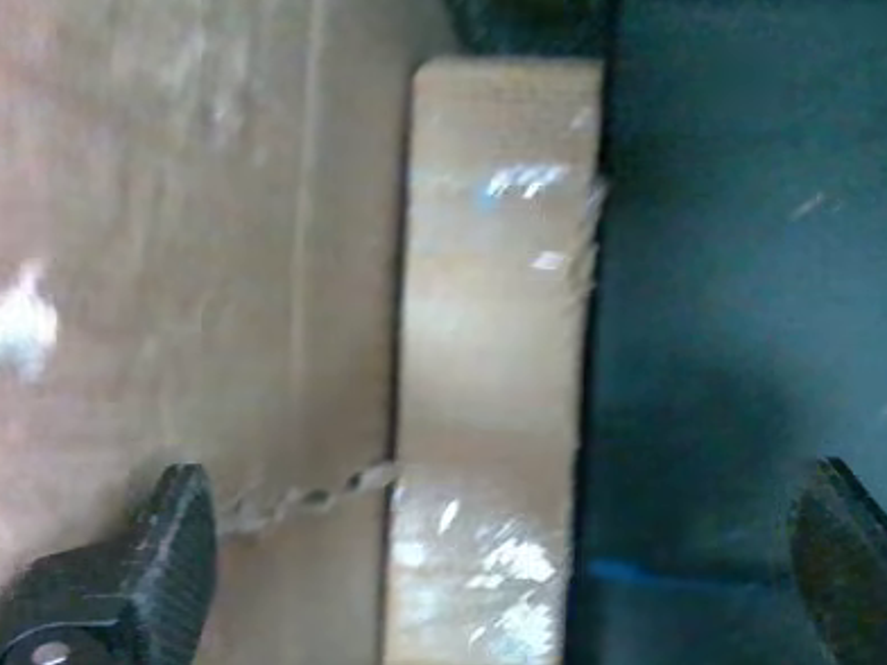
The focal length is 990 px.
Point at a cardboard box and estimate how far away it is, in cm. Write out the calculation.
Location: (489, 372)
Opposite edges: (396, 367), (579, 378)
Size in pixels = sqrt((579 - 396)**2 + (378 - 367)**2) = 183 px
Physical size ~ 5.5 cm
Depth = focal length * physical size / size in pixels = 990 * 5.5 / 183 = 29.8 cm
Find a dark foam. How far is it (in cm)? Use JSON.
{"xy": [883, 281], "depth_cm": 30.3}
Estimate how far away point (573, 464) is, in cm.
29.8
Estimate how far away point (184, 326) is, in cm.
18.4
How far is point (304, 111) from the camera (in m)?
0.223
